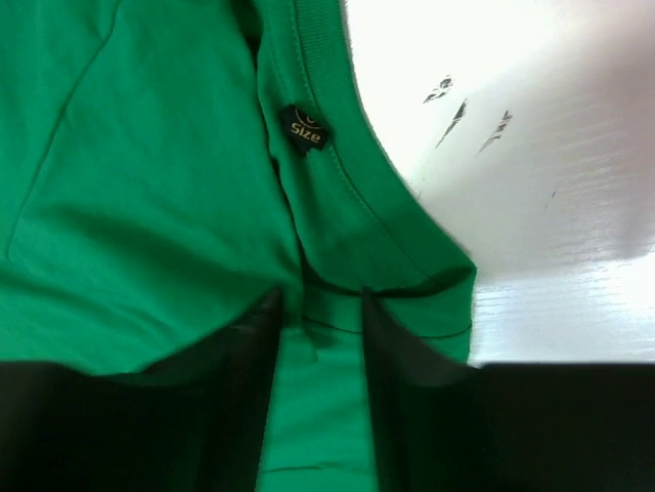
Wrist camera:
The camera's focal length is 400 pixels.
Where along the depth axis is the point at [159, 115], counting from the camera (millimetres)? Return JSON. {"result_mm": 163}
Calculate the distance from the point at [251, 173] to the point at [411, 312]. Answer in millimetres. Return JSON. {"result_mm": 83}
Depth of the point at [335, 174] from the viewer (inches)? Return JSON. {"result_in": 5.8}
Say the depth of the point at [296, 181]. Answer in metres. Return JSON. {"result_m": 0.152}
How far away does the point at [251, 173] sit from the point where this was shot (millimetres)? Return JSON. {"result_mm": 159}
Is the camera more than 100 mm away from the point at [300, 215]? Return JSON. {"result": true}
